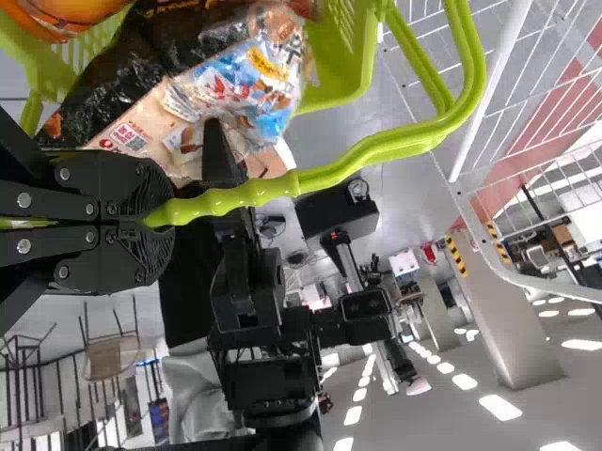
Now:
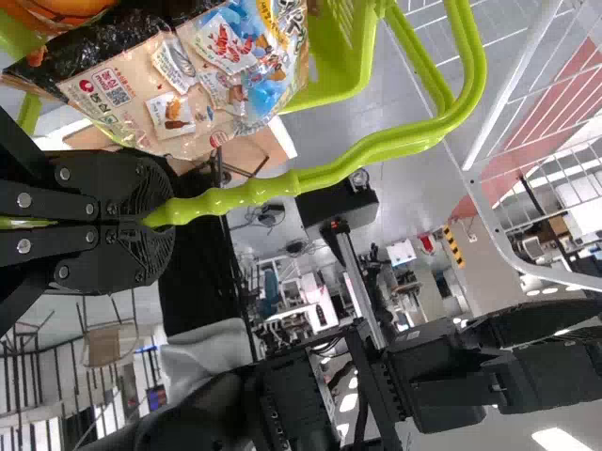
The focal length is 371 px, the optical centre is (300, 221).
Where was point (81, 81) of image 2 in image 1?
moved
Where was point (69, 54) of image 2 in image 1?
moved
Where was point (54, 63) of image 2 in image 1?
moved
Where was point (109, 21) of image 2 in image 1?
moved
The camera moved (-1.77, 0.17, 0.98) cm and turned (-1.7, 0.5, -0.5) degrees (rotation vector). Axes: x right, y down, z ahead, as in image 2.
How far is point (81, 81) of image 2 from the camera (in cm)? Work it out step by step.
In image 1: it moved, so can't triangulate
Estimated depth ≈ 22.6 cm
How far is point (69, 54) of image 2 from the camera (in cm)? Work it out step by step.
In image 1: it moved, so can't triangulate
Estimated depth ≈ 22.1 cm
